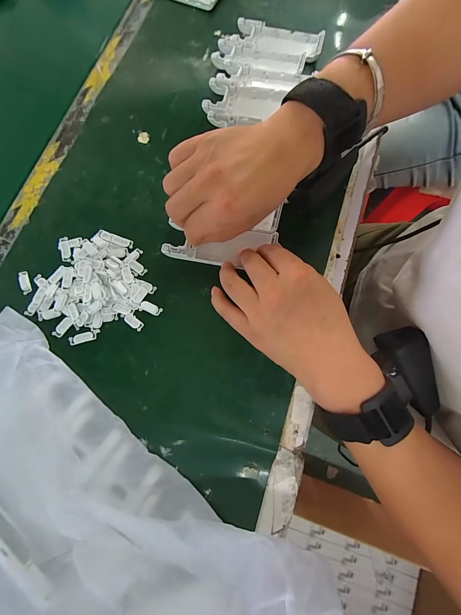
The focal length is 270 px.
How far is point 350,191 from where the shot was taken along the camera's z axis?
27.8 cm

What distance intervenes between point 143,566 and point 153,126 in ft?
1.287

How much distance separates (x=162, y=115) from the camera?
300mm

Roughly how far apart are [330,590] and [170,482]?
4.66 inches

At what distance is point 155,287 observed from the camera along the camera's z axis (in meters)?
0.250

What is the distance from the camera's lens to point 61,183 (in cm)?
28.1

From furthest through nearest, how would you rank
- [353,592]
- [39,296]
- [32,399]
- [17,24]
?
[353,592], [17,24], [39,296], [32,399]

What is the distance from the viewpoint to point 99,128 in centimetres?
30.2

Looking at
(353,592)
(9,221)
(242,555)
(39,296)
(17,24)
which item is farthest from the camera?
(353,592)

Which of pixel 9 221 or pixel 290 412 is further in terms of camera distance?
pixel 9 221

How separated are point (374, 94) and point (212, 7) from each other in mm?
309

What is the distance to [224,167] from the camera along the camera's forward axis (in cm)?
18.8

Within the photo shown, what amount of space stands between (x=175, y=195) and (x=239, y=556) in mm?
246

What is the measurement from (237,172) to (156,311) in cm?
13.5

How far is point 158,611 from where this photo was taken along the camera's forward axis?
0.542 feet

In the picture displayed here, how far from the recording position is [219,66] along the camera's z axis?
315 millimetres

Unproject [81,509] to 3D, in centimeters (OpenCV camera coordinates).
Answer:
(-10.3, 14.0, 18.4)

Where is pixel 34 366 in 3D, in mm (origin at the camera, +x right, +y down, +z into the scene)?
(-151, 46, 206)

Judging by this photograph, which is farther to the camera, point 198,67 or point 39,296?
point 198,67

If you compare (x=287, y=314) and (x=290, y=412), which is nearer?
(x=287, y=314)

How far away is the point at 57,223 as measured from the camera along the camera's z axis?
0.265 meters

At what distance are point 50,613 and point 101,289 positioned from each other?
0.218 metres

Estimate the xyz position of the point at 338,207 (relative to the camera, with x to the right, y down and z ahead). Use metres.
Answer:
(0.106, -0.097, 0.262)
